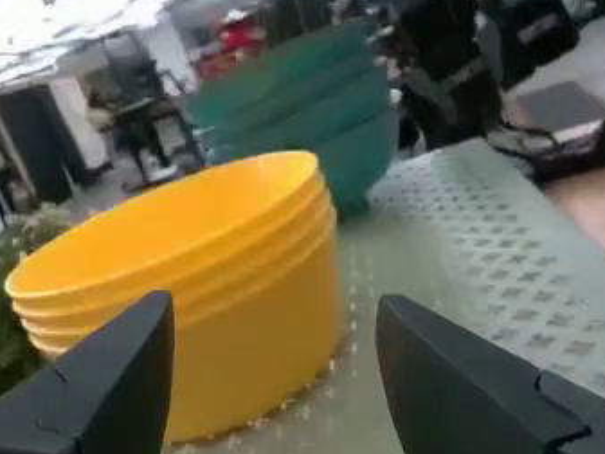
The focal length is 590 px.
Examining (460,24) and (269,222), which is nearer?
(269,222)

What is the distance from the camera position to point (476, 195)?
270 millimetres

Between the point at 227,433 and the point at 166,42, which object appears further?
the point at 166,42

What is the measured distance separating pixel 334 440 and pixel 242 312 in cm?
4.2

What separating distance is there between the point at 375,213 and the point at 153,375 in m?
0.226

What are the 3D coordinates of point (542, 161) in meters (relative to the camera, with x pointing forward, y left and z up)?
(0.660, -0.256, 0.071)

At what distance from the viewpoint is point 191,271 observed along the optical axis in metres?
0.161

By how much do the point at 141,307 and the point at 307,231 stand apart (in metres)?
0.093

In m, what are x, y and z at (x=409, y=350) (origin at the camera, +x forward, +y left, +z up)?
(0.094, -0.016, -0.019)

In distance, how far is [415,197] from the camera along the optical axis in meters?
0.300

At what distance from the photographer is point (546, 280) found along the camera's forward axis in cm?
18.4

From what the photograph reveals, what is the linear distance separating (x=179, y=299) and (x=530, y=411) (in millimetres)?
109

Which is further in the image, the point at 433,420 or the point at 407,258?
the point at 407,258

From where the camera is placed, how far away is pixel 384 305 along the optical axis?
0.358 ft

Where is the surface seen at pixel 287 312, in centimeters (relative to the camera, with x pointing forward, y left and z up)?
(17.6, 0.5, -2.6)

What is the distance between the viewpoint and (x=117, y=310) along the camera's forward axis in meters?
0.163

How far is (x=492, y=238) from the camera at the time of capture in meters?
0.223

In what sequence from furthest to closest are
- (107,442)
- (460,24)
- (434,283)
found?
(460,24) > (434,283) > (107,442)

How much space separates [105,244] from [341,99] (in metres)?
0.141

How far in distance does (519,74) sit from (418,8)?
10.6cm

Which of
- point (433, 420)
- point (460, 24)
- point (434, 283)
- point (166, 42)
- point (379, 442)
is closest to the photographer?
point (433, 420)

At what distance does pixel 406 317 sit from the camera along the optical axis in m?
0.097

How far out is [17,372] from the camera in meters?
0.312
